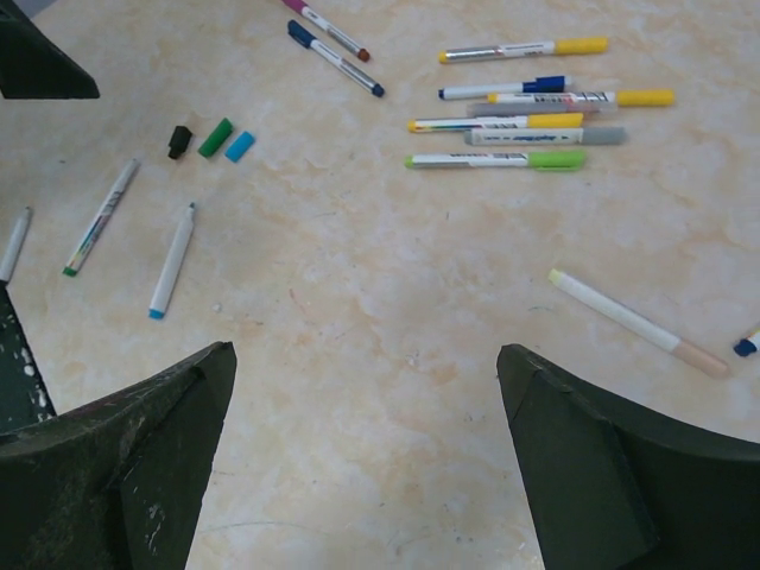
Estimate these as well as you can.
1. Of the dark blue cap @ (297, 30) and the green-ended pen @ (561, 160), which do my fingertips lie closer to? Reply in plain English.
If you compare the dark blue cap @ (297, 30) and the green-ended pen @ (561, 160), the one nearest the gripper jaws is the green-ended pen.
